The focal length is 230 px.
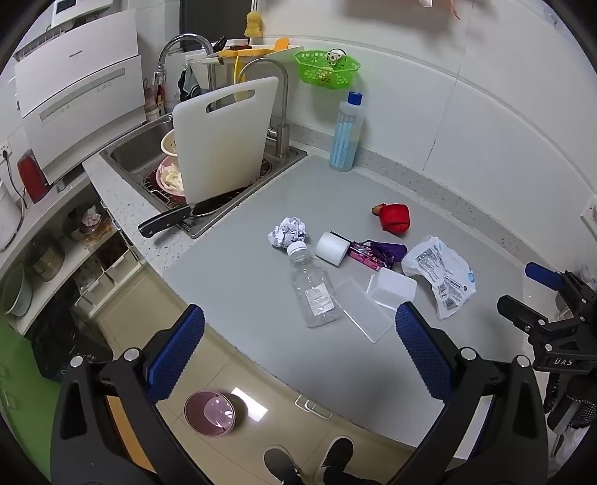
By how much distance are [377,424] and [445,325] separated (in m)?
0.21

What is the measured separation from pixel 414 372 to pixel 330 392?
133mm

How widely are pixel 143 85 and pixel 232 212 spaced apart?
90.4 cm

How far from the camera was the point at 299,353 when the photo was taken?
0.29 meters

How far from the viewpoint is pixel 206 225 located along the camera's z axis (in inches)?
16.31

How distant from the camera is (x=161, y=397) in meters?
0.06

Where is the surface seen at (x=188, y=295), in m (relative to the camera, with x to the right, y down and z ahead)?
(-0.173, 0.085, 0.327)

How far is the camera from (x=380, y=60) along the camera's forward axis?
0.39 metres

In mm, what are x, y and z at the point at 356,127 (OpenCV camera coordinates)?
(139, -271, 481)

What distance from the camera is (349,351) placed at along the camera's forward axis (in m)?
0.29

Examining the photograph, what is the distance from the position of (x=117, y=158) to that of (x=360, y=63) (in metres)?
0.94

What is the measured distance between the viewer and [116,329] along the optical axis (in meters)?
0.97

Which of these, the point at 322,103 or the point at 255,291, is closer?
the point at 255,291

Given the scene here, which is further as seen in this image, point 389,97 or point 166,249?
point 389,97

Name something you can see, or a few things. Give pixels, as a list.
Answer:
- black clamp (563,360)
- clear bottle (313,291)
- big white machine (80,95)

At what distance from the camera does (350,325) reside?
32.1cm

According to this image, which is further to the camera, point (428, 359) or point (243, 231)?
point (243, 231)

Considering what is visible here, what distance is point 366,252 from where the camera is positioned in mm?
385
